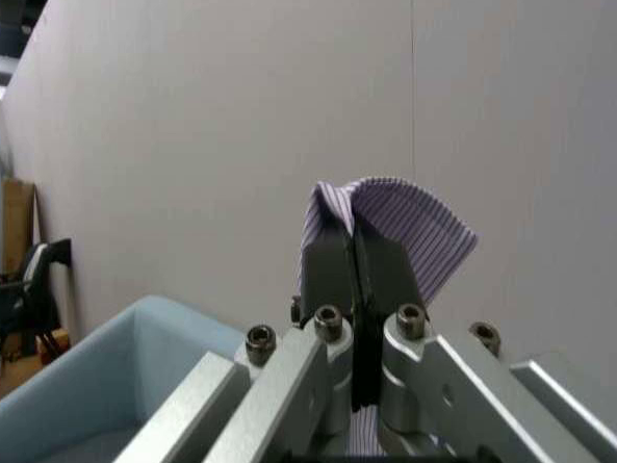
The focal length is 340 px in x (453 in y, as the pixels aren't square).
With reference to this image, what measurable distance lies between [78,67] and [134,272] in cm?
106.0

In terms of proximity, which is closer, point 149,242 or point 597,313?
point 597,313

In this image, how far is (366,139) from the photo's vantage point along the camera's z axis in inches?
26.50

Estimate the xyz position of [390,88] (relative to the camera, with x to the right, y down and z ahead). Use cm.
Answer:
(15.4, -20.0, 62.7)

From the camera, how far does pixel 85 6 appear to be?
1812 mm

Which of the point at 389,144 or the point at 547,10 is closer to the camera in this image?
the point at 547,10

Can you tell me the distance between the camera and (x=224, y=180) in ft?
3.40

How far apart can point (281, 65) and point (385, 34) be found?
290mm

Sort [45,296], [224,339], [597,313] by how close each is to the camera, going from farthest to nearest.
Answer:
[45,296] > [224,339] > [597,313]

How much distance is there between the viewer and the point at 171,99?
1.23 m

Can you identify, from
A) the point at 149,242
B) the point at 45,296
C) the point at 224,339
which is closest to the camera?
the point at 224,339

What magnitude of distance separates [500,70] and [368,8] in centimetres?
26.8

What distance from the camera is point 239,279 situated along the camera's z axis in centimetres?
103.5

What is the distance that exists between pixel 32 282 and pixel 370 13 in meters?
2.66

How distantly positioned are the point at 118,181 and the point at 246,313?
41.39 inches

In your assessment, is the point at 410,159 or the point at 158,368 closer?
the point at 410,159

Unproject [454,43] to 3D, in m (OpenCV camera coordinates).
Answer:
(0.237, -0.229, 0.542)

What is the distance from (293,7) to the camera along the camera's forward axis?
78.7 centimetres

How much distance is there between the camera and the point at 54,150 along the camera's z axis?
250.5 cm

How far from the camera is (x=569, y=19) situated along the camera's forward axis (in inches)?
17.37

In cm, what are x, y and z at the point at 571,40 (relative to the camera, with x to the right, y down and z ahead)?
(35.2, -19.2, 44.1)

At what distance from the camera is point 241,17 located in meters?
0.92

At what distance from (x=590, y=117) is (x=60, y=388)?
158.7 centimetres
